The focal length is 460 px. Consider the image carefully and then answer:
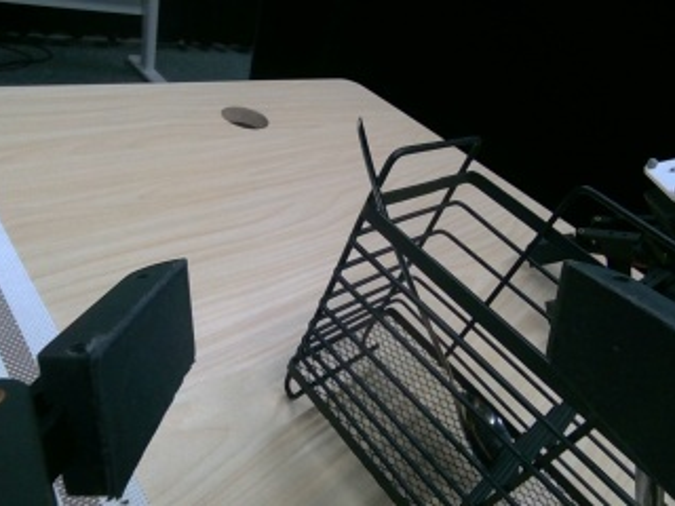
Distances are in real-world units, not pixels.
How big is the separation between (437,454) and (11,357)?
219mm

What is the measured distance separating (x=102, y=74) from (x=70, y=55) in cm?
19.8

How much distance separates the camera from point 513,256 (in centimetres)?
42.9

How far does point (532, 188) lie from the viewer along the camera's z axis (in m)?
1.345

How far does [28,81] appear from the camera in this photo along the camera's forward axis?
1697mm

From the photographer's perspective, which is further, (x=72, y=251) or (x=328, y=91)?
(x=328, y=91)

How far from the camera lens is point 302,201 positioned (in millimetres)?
392

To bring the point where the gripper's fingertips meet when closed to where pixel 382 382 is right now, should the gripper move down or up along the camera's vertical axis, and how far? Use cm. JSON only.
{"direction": "down", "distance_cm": 6.9}

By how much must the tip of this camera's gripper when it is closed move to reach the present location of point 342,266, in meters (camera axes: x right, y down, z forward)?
(-0.006, -0.002, 0.074)

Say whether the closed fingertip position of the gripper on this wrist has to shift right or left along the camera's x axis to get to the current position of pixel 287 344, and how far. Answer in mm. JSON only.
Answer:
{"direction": "left", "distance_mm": 37}

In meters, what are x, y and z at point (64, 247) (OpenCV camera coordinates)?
(-0.165, -0.003, 0.273)

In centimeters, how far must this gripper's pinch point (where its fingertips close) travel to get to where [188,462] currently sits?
14.5

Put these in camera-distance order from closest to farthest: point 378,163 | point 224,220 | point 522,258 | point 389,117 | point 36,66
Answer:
point 522,258, point 224,220, point 378,163, point 389,117, point 36,66

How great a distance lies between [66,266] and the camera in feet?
0.863

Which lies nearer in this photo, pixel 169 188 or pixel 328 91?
pixel 169 188

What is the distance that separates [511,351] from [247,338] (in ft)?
0.552

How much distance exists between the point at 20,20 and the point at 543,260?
2.367 meters

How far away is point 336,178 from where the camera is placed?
439mm

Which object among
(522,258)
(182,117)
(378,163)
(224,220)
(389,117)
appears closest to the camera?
(522,258)

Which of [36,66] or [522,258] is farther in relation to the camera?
[36,66]

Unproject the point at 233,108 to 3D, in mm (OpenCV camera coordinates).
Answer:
(-111, -154, 486)

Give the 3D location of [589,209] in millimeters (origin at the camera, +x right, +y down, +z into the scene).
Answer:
(654, -112, 1192)

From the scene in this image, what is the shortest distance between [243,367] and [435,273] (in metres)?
0.143

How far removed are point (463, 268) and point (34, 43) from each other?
7.526ft

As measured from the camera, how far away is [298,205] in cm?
38.4

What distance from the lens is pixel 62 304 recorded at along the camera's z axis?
0.243 meters

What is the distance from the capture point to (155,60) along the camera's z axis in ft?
7.162
